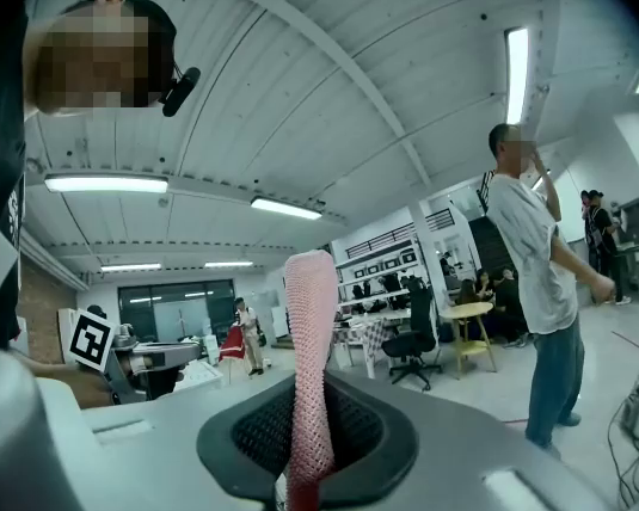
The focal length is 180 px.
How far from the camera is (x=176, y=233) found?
2.738 meters

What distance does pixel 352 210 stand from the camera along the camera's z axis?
12.494 ft

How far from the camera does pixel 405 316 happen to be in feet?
8.212

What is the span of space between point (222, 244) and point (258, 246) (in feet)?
2.958

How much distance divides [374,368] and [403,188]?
3200 mm

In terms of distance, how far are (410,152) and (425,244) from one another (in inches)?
64.69

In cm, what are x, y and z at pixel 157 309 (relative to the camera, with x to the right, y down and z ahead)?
(-431.8, 131.7, 364.7)

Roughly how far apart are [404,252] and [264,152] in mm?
2564

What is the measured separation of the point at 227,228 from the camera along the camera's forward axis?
319.1 centimetres

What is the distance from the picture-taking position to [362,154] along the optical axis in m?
2.265

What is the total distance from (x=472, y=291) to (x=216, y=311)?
18.802 feet

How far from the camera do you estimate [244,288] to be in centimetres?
509.3

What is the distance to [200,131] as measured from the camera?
1.371 m

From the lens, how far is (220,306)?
4.645m

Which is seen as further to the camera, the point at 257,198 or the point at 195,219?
the point at 195,219

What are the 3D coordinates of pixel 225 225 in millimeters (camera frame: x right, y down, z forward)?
(-1690, -580, 3042)

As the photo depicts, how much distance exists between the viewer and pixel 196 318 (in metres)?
4.203

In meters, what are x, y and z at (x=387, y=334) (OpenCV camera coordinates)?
(0.919, 1.042, 2.183)

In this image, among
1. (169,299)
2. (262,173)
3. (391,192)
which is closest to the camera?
(262,173)

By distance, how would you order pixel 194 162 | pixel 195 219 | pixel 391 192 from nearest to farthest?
1. pixel 194 162
2. pixel 195 219
3. pixel 391 192

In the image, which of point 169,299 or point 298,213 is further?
point 169,299

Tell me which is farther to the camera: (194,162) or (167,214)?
(167,214)

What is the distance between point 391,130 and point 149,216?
3459 mm
